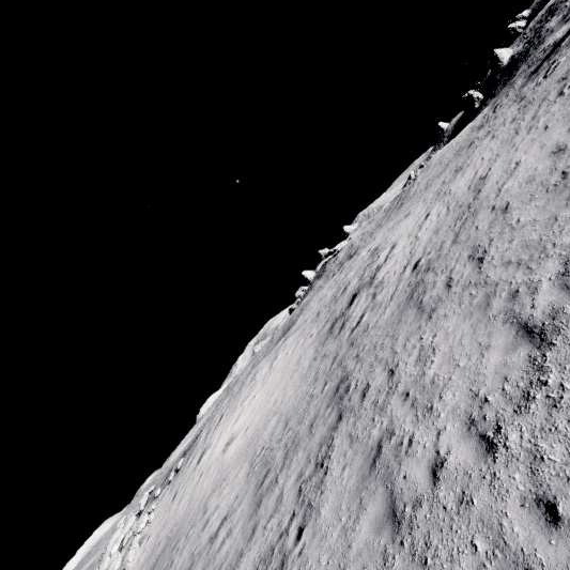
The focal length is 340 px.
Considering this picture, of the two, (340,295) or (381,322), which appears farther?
(340,295)

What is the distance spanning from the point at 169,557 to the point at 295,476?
821 cm

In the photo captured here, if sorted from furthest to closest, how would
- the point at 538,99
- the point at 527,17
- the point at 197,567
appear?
the point at 527,17 → the point at 538,99 → the point at 197,567

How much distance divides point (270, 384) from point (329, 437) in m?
9.31

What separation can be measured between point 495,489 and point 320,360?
1082 centimetres

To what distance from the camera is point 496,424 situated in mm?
5677

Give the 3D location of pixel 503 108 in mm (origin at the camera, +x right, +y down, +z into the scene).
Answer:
(14617, -11814, 22831)

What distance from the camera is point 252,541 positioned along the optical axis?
9.82 meters

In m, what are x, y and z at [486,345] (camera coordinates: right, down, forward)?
(4.17, 1.26, 7.15)

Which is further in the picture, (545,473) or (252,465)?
(252,465)

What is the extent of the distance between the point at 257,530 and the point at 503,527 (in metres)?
7.69

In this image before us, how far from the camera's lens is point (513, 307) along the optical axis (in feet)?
23.7

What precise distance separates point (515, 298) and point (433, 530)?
4.81 m

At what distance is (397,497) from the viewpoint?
643 cm

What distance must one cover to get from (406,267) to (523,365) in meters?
9.24

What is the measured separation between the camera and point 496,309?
7.66 m

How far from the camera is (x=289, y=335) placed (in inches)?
959

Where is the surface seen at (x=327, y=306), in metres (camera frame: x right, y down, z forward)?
(2.81, 1.38, 22.37)

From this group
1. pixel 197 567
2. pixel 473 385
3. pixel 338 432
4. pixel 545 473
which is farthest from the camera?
pixel 197 567

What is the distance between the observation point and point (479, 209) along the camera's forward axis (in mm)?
12422

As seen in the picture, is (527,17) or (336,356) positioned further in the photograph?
(527,17)

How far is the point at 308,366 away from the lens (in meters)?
16.5

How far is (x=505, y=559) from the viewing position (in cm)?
428
